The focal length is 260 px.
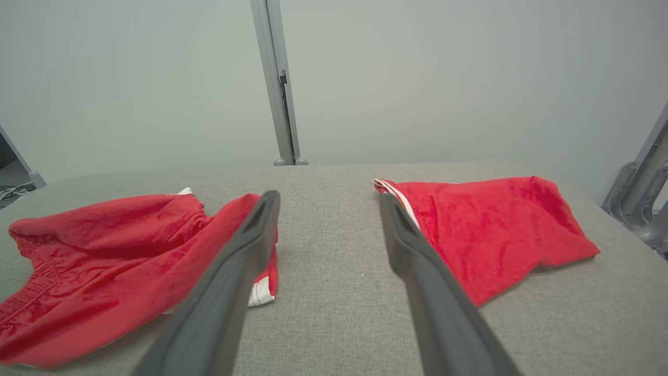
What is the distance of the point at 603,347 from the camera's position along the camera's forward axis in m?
0.193

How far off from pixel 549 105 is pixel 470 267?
0.632 meters

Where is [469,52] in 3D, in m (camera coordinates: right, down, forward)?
(0.324, -0.312, 0.593)

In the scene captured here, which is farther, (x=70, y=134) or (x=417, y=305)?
(x=70, y=134)

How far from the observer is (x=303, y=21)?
23.63 inches

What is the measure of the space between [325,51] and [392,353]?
63.3cm

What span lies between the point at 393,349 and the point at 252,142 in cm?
69.3

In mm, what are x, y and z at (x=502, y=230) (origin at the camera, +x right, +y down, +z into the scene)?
(181, 47, 270)

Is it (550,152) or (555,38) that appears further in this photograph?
(550,152)

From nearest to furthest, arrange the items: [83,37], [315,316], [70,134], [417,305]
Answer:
[417,305]
[315,316]
[83,37]
[70,134]

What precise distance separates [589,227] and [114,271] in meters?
0.553

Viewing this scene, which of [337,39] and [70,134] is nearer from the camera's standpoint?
[337,39]

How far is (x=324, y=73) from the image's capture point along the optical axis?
657 millimetres

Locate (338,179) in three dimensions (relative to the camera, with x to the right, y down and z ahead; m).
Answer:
(0.012, -0.010, 0.434)

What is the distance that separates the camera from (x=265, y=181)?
1.454 ft

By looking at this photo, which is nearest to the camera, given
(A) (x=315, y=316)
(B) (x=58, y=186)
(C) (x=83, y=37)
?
(A) (x=315, y=316)

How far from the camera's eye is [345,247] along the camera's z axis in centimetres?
29.3

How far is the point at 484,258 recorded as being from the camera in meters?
0.250

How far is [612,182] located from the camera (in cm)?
71.5

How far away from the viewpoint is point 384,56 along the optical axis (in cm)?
62.0

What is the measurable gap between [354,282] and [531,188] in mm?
245

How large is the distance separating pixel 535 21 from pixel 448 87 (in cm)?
21.8

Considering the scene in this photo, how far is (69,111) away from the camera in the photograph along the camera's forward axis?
0.779 meters
